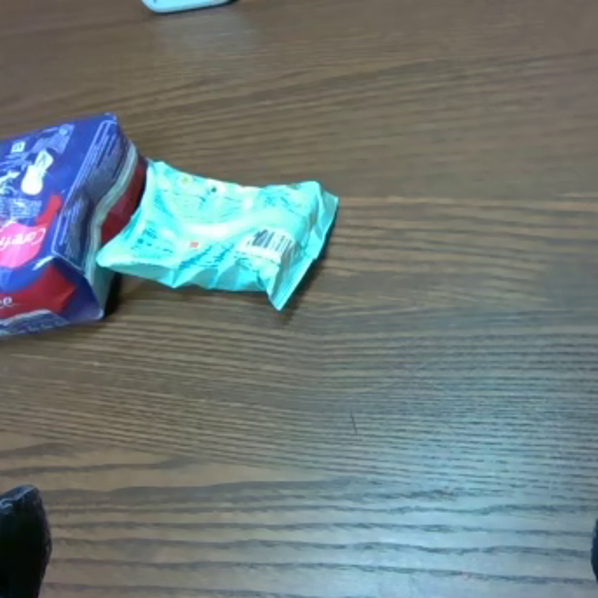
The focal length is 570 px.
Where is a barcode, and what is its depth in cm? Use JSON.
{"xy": [271, 243], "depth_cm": 29.8}
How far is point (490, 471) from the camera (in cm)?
24.3
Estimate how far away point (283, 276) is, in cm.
29.8
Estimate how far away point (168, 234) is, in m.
0.313
